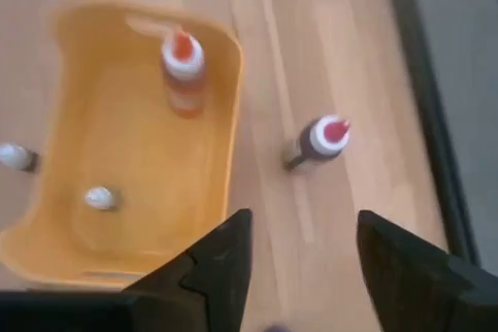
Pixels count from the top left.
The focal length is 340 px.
Question: If the wrist camera were aimed at the small bottle located at (321, 141), which way should it pan to aim at the white cap located at (184, 68), right or left?
Answer: left

Question: Which direction, right or left, would the white cap located at (184, 68) need to go to end up on the other side of the small bottle located at (321, 141) as seen by the camera?
Answer: right

Question: Trimming the image upward from its lower edge, which of the white cap located at (184, 68) or the small bottle located at (321, 141) is the last to be trimmed off?
Answer: the white cap

